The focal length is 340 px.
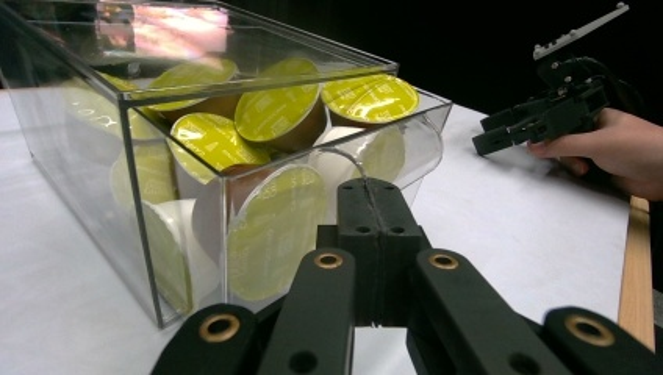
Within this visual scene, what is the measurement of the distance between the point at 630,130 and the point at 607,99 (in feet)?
0.145

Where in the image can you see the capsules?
[283, 114]

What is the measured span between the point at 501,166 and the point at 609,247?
156 mm

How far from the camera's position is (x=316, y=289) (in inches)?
2.50

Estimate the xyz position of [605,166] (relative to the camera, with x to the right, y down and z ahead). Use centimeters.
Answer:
(31.5, -2.4, 38.3)

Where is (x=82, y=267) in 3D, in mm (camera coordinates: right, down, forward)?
(-150, 49, 203)

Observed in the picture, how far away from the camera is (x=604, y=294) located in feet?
0.877

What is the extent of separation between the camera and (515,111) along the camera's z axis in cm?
48.3

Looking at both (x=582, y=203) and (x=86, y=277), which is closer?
(x=86, y=277)

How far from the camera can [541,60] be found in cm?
37.9

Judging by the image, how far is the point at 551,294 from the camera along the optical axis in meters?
0.257

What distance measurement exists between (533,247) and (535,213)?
0.218ft

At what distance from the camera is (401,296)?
8.1 cm

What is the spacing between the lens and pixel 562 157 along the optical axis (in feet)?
1.433

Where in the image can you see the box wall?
[85,149]

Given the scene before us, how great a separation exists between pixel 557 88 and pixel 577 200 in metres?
0.133

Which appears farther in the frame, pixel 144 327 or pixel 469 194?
pixel 469 194

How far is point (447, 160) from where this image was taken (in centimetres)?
43.8

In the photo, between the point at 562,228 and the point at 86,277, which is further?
the point at 562,228
